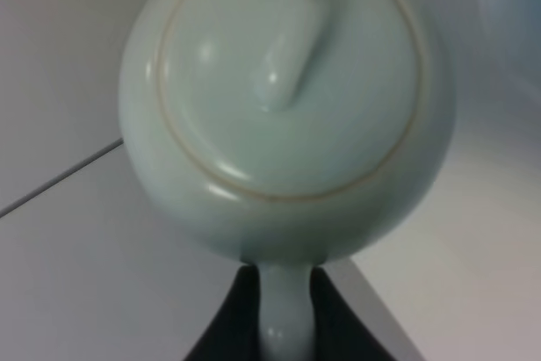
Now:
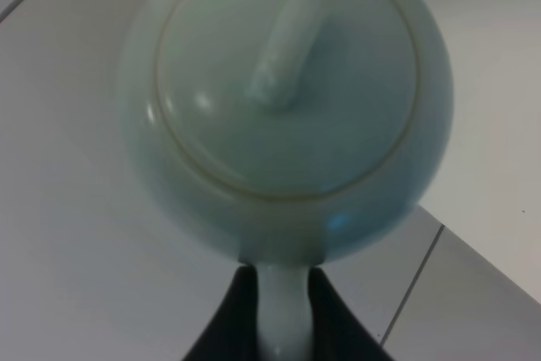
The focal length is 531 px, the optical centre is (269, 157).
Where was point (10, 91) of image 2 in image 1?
[113, 207]
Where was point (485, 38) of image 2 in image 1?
out of view
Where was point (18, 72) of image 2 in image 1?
[125, 190]
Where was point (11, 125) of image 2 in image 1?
[104, 239]
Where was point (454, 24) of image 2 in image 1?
out of view
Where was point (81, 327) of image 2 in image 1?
out of view
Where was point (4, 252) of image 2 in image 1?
out of view
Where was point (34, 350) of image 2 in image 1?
out of view
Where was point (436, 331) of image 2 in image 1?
out of view
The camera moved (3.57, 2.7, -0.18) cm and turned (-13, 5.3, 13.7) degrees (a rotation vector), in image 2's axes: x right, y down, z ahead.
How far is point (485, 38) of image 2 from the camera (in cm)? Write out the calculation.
Match in image 1: out of view, so can't triangulate
Estimated depth ~ 21.5 cm
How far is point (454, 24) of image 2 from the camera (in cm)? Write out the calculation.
Match in image 1: out of view, so can't triangulate
Estimated depth ~ 21.7 cm
